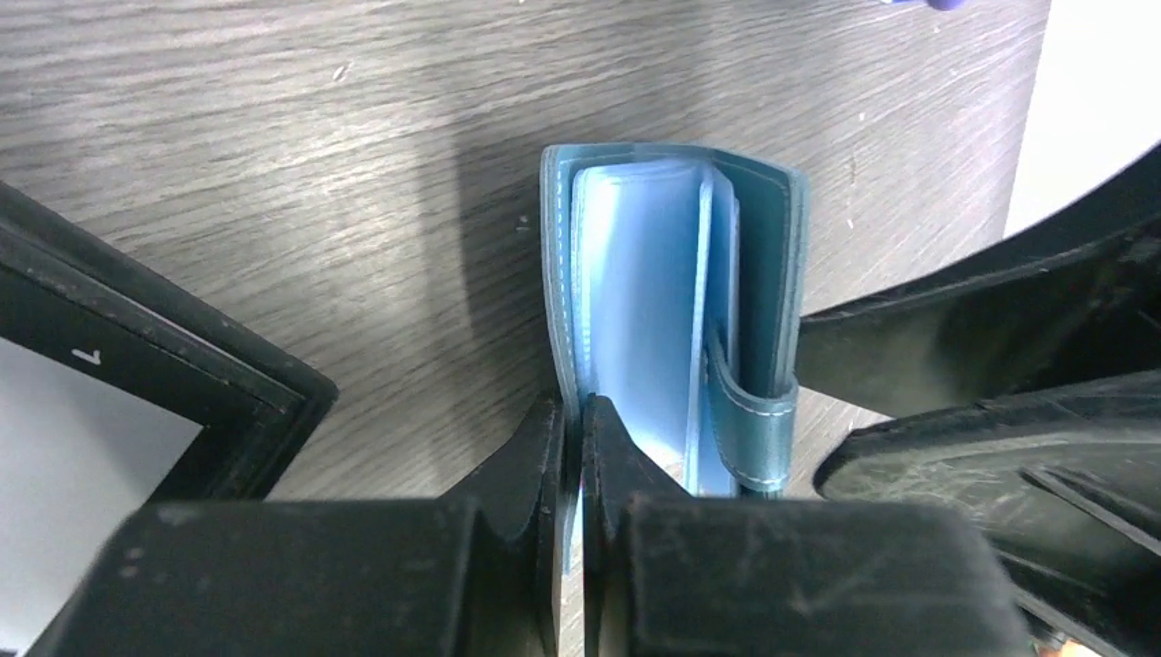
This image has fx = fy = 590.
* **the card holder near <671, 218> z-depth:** 14 cm
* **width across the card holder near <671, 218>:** 5 cm
